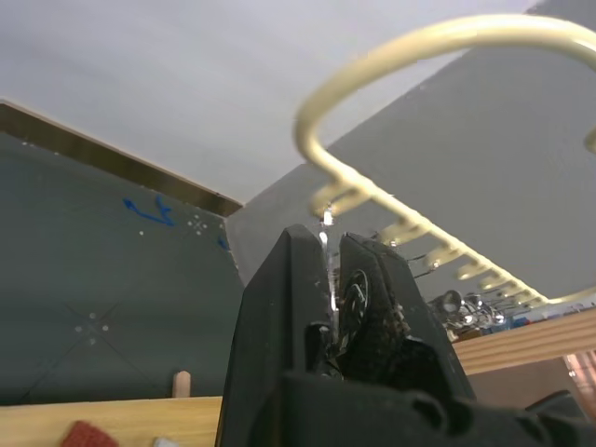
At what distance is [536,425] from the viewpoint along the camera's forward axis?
5.2 cm

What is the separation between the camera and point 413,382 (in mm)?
63

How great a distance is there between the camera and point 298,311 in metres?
0.063

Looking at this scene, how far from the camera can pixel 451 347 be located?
0.210 ft

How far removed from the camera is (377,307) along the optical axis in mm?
70

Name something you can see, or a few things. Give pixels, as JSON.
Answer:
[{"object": "clip", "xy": [330, 279]}]

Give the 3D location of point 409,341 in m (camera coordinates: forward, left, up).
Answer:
(0.062, -0.019, -0.020)

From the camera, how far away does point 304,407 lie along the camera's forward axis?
0.152ft

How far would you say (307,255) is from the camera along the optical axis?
0.075 meters

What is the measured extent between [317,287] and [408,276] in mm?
21

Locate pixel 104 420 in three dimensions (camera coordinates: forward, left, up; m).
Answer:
(0.322, 0.170, -0.174)

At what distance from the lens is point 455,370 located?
60mm
